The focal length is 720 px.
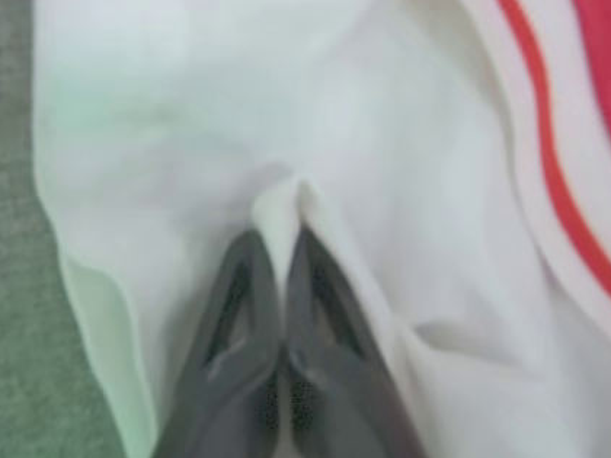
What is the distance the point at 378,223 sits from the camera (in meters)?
0.104

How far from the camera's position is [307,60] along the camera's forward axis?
3.91 inches

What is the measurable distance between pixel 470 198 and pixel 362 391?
0.128 ft

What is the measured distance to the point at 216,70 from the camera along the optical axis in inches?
3.76

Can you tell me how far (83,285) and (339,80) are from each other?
0.148 feet

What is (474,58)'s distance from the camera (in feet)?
0.339

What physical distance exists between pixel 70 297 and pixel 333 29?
0.051 meters

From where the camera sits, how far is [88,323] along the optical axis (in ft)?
0.312

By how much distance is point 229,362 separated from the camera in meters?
0.079

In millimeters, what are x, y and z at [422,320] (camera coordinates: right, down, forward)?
(17, 13, 104)

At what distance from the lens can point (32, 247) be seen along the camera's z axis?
0.097m

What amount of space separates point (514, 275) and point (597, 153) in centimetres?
2.2

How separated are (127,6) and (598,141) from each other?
0.070 metres

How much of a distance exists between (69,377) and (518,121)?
0.236 ft

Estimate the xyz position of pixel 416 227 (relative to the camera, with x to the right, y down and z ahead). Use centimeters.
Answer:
(1.6, 0.0, 10.5)

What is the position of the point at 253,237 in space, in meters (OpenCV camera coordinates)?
(-0.007, 0.001, 0.094)

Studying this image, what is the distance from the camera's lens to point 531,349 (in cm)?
10.5

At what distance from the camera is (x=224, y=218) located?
0.098 metres
